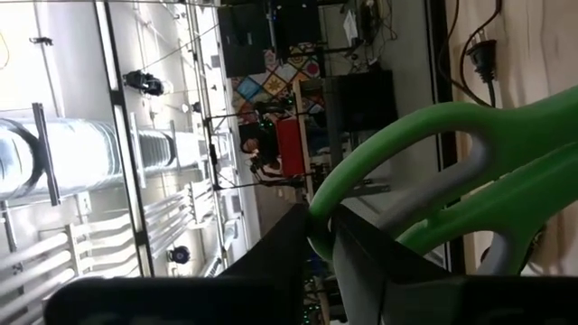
For this image, determine the depth of the point at [144, 81]. Round it.
Measured from the camera, the point at [144, 81] is 11 ft away.

what is distance of the point at [74, 57] to the camera
Round it.
Seen from the camera, the point at [74, 57] lies at a depth of 9 ft.

How far is the point at [261, 190] from me, looking through this camera? Round it.
Seen from the camera, the point at [261, 190] lies at a depth of 14 ft.

State how much farther from the camera the point at [142, 97] is than the point at [521, 167]. Round it.
Relative to the camera, the point at [142, 97] is deeper than the point at [521, 167] by 11 ft.

From the viewpoint of this shot, is the point at [475, 40] under 2 ft away? Write 1 for yes and 0 for no.
1

What's the as-the-crow-flies distance from the point at [74, 57] to the point at [276, 236]? Round it.
The 3D distance between the point at [74, 57] and the point at [276, 236] comes to 11 ft.

How far do you reckon the point at [521, 167] is from the point at [475, 40]? Round it.
The point at [521, 167] and the point at [475, 40] are 1 ft apart.

how far apart the point at [144, 81] and the point at [261, 190]
Round it.
Straight-line distance, the point at [144, 81] to the point at [261, 190]: 7 ft.

